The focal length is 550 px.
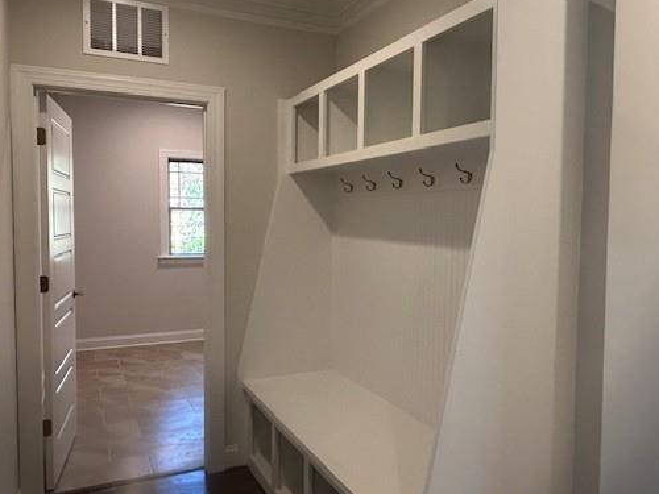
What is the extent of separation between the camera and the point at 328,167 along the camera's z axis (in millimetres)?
2679

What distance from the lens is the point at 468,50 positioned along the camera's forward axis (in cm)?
200

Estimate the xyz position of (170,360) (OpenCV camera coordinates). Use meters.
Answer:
(-1.53, 1.10, 5.44)

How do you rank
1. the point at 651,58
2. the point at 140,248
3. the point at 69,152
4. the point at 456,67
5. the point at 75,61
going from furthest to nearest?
the point at 140,248 > the point at 69,152 > the point at 75,61 > the point at 456,67 > the point at 651,58

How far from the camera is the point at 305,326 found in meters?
3.12

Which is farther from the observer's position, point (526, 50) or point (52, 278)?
point (52, 278)

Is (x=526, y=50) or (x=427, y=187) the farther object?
(x=427, y=187)

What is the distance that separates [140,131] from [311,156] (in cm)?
343

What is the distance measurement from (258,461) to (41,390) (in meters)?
1.15

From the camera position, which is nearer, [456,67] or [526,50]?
[526,50]

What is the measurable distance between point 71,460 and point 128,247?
3061 mm

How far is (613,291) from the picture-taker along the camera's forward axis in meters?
1.60

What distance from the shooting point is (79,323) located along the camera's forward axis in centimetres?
577

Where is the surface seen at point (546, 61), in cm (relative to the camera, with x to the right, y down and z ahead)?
(65, -56, 163)

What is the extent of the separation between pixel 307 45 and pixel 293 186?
0.86 metres

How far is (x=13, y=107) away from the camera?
8.68 ft

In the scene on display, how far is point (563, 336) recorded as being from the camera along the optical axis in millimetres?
1717

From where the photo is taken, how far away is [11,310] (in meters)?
2.54

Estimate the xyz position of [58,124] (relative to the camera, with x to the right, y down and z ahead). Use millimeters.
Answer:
(-1450, -657, 3065)

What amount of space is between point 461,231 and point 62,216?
7.47ft

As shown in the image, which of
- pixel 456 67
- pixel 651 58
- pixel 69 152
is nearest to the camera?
pixel 651 58

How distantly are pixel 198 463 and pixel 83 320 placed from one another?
3190mm

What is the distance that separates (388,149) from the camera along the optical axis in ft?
6.94
